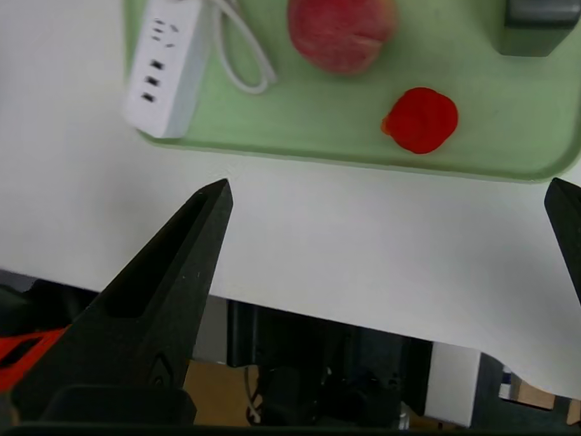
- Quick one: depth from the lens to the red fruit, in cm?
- Depth: 28.7 cm.
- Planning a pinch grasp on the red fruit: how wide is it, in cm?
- I'd put it at 4.4 cm.
